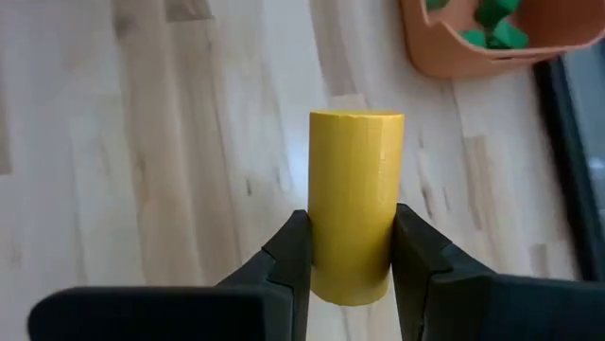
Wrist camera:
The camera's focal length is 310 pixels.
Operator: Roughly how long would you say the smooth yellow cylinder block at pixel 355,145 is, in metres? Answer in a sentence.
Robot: Based on the photo, the length of the smooth yellow cylinder block at pixel 355,145 is estimated at 0.059 metres.
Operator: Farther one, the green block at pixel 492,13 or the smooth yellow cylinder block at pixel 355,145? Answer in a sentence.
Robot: In this photo, of the green block at pixel 492,13 and the smooth yellow cylinder block at pixel 355,145, the more distant one is the green block.
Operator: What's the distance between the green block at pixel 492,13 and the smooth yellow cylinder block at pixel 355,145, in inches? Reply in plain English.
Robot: Straight-line distance, the green block at pixel 492,13 to the smooth yellow cylinder block at pixel 355,145: 11.9 inches.
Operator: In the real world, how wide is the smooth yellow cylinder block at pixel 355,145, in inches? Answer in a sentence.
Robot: The width across the smooth yellow cylinder block at pixel 355,145 works out to 1.0 inches.
